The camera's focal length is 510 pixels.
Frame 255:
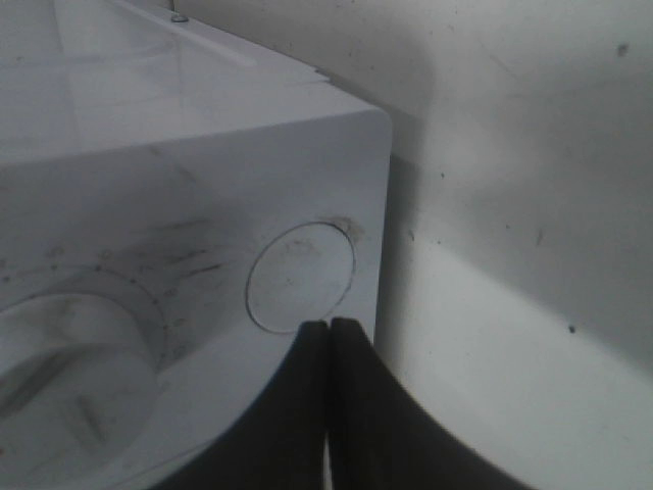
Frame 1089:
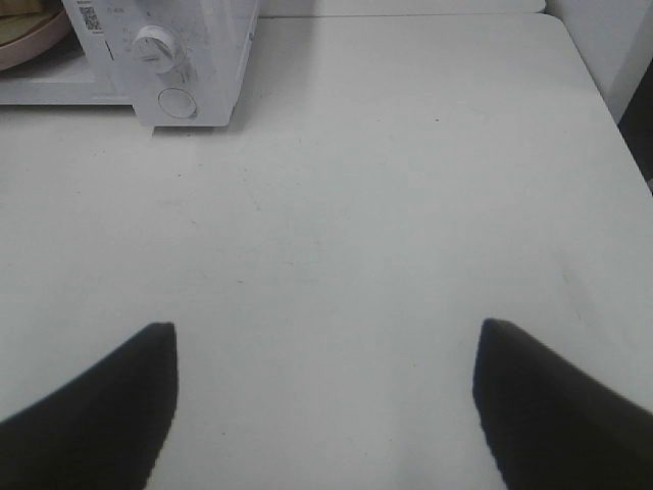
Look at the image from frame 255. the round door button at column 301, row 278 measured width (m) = 0.036
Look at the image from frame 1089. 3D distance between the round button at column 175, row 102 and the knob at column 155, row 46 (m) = 0.074
